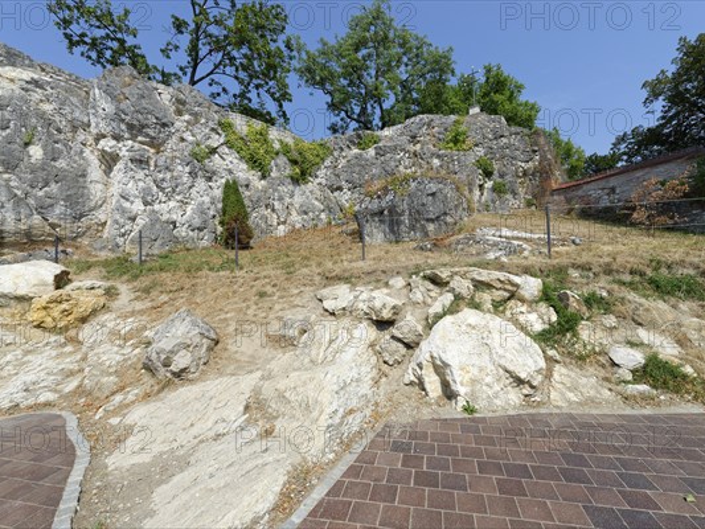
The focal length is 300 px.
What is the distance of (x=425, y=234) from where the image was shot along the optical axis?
33.7ft

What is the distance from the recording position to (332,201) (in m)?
15.4

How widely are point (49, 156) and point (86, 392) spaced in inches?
409

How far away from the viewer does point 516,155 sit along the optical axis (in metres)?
15.4

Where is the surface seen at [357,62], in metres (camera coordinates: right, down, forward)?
(0.47, -14.78, 21.58)

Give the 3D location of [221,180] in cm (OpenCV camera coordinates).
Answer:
(-576, -374, 1338)

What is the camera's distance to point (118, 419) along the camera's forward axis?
4.19 m

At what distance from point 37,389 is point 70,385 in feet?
1.47

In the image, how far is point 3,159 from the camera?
10.0 metres

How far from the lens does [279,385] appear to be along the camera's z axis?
4.03m

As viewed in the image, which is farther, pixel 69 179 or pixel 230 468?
pixel 69 179

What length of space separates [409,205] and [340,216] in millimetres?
5363

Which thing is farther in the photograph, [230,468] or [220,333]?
[220,333]

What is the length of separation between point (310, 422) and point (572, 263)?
206 inches

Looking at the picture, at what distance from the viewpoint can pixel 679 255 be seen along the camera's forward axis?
5.15m

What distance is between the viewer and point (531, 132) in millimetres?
16180

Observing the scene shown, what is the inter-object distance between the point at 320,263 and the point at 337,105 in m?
19.4

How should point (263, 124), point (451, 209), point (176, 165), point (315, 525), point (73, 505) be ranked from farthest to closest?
point (263, 124) > point (176, 165) > point (451, 209) > point (73, 505) > point (315, 525)

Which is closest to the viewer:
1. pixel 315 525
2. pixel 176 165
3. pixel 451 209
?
pixel 315 525

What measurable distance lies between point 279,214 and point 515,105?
62.8 ft

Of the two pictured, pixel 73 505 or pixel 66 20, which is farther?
pixel 66 20

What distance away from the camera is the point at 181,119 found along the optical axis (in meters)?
13.2

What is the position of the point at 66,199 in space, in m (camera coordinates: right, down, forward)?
(-9.95, -2.30, 10.80)
